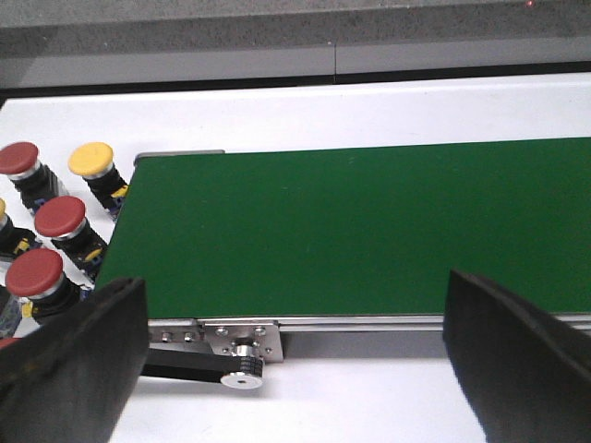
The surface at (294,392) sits 32.5cm from the camera.
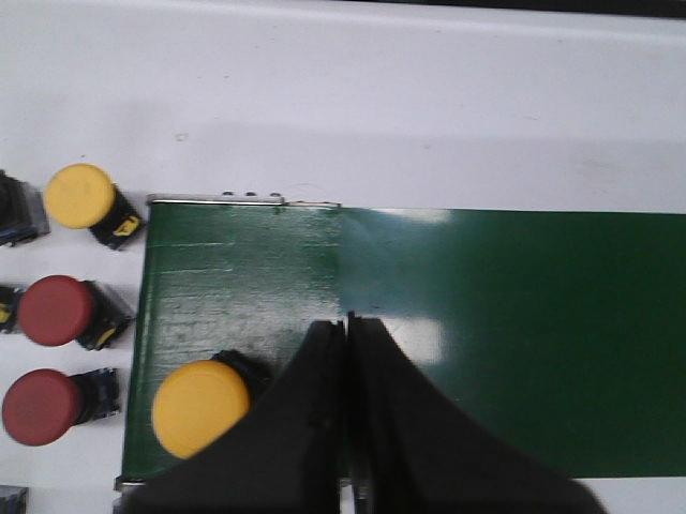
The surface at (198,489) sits 5.8cm from the camera.
